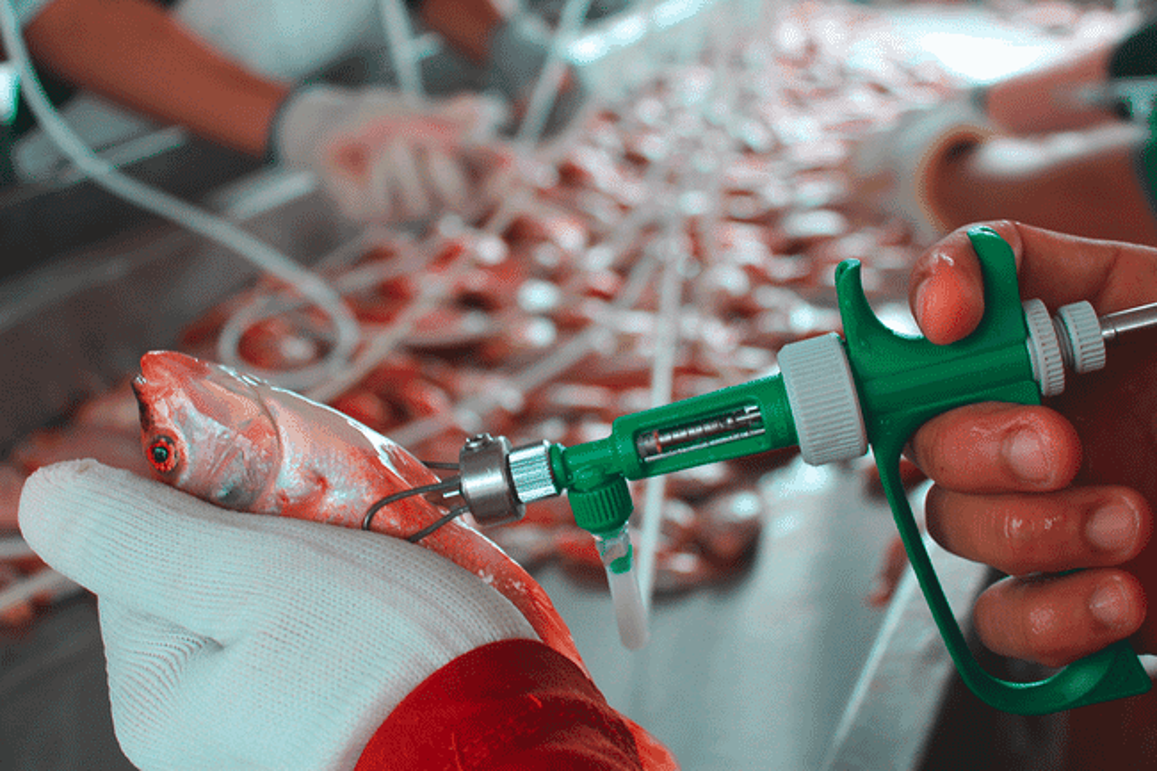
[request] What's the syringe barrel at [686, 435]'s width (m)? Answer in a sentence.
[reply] To fit around the syringe barrel at [686, 435], the fingers should spread 0.016 metres.
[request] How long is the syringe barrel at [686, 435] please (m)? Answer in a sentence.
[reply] Measured end to end, the syringe barrel at [686, 435] is approximately 0.060 metres.
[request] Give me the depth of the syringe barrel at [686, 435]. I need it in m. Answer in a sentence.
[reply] From where the picture was taken, the syringe barrel at [686, 435] is about 0.274 metres away.
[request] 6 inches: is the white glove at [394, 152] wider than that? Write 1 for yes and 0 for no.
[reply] 0
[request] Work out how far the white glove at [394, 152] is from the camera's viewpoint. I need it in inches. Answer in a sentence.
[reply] The white glove at [394, 152] is at a depth of 30.0 inches.
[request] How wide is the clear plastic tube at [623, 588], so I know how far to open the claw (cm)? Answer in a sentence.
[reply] A grasp on the clear plastic tube at [623, 588] requires a jaw opening of about 0.7 centimetres.
